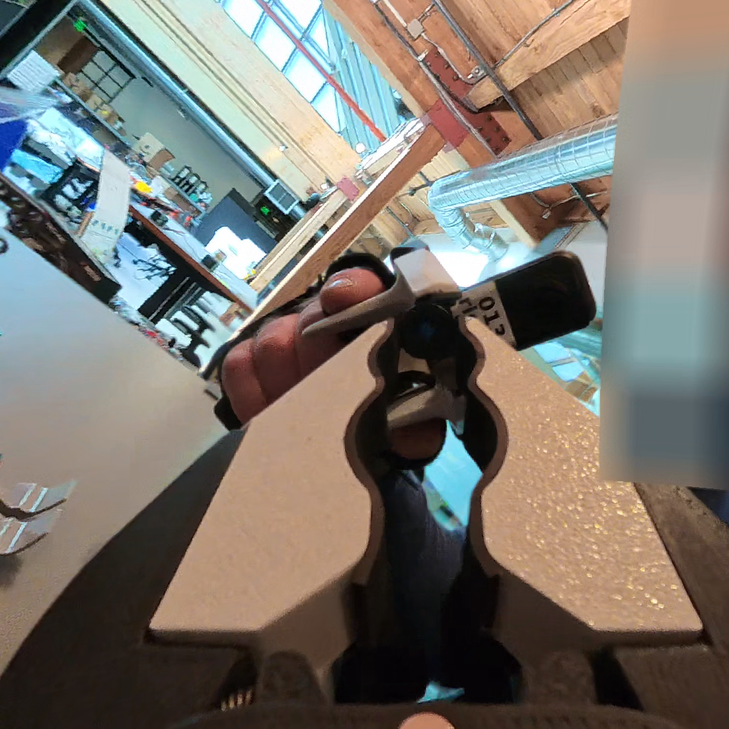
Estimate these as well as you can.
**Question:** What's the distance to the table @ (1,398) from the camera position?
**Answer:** The depth is 32.2cm.

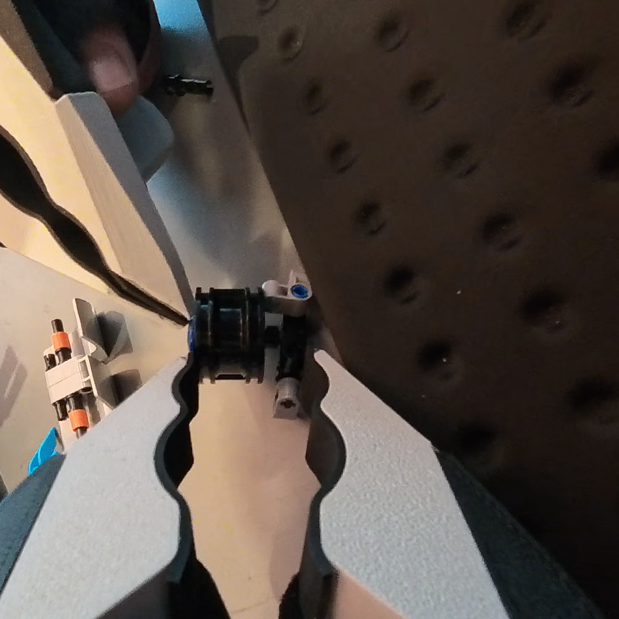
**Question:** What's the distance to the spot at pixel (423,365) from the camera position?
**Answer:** The depth is 11.9cm.

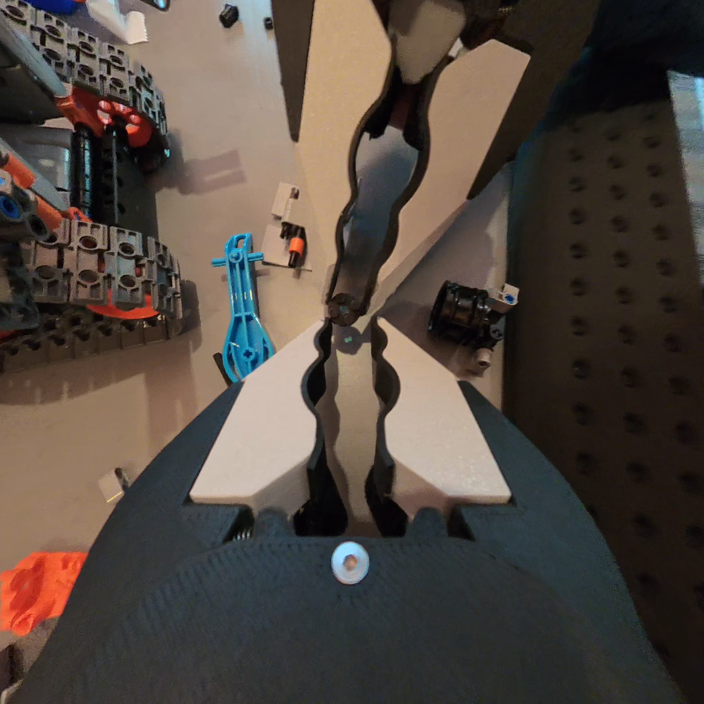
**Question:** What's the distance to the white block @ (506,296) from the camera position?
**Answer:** The depth is 15.2cm.

